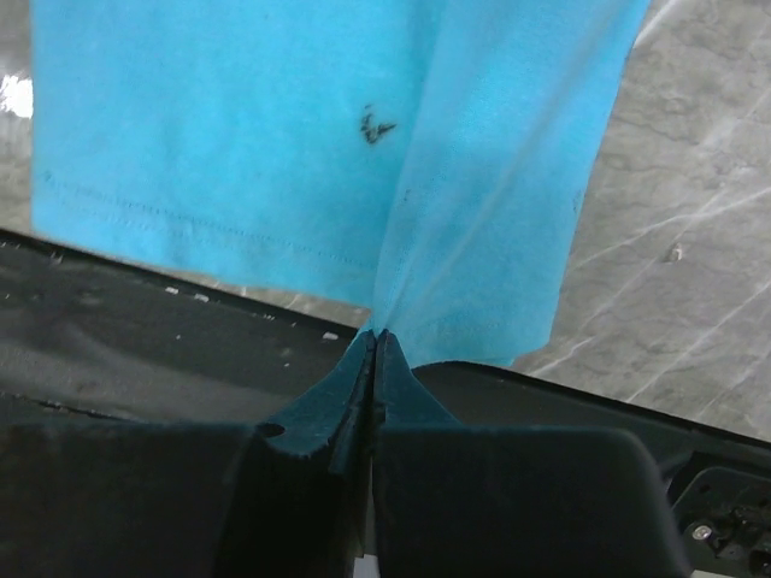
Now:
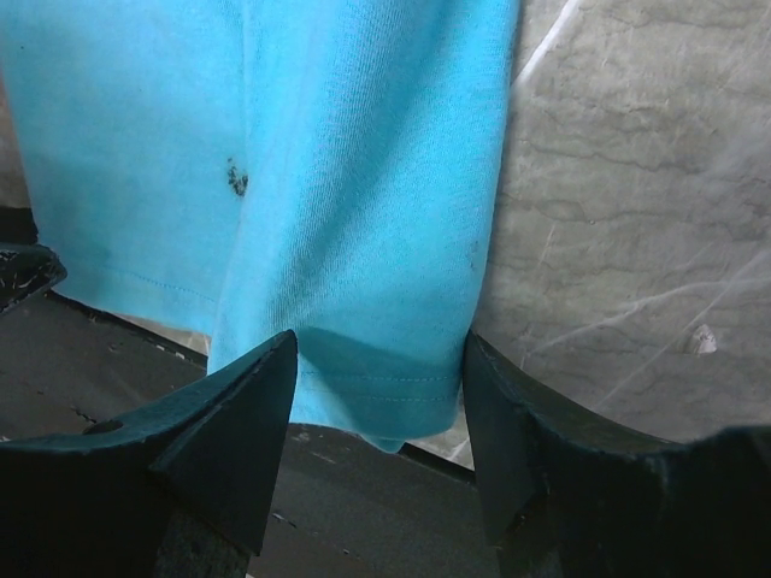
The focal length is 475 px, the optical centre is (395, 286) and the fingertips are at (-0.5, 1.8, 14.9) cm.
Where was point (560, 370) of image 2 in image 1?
[590, 279]
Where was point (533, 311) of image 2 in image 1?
[582, 236]
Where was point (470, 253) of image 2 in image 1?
[575, 198]
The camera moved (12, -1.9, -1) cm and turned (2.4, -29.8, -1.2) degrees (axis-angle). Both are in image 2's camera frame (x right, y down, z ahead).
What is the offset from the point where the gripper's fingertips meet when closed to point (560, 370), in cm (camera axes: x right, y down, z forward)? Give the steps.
Match in image 1: (590, 279)
Lens distortion: small
Corrected for the turn = (590, 279) rotated by (-2.4, 29.8, 1.2) degrees = (1006, 311)
Shift in x = 1006 − 560 = 446 px
Pixels from centre = 1006 − 395 = 611 px
Depth = (focal length × move right − pixels from centre × move ahead) ÷ shift = (475 × 12 − 611 × (-1)) ÷ 446 = (5700 − (-611)) ÷ 446 = 6311 ÷ 446 = 14.2 cm
Right of the camera = (x − centre x) × depth ÷ focal length = (560 − 395) × 14.2 ÷ 475 = 4.9 cm
Down from the camera = (y − centre y) × depth ÷ focal length = (370 − 286) × 14.2 ÷ 475 = 2.5 cm
Offset = (right, down, depth) − fingertips = (4.9, 2.5, 14.2) − (-0.5, 1.8, 14.9) = (5.4, 0.7, -0.7) cm
Between the fingers? no
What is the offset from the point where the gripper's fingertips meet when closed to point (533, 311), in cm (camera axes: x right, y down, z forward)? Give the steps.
Match in image 1: (582, 236)
Lens distortion: small
Corrected for the turn = (582, 236) rotated by (-2.4, 29.8, 1.2) degrees = (987, 246)
Shift in x = 987 − 533 = 454 px
Pixels from centre = 987 − 395 = 592 px
Depth = (focal length × move right − pixels from centre × move ahead) ÷ shift = (475 × 12 − 592 × (-1)) ÷ 454 = (5700 − (-592)) ÷ 454 = 6292 ÷ 454 = 13.9 cm
Right of the camera = (x − centre x) × depth ÷ focal length = (533 − 395) × 13.9 ÷ 475 = 4.0 cm
Down from the camera = (y − centre y) × depth ÷ focal length = (311 − 286) × 13.9 ÷ 475 = 0.7 cm
Offset = (right, down, depth) − fingertips = (4.0, 0.7, 13.9) − (-0.5, 1.8, 14.9) = (4.5, -1.1, -1.0) cm
Between the fingers? maybe
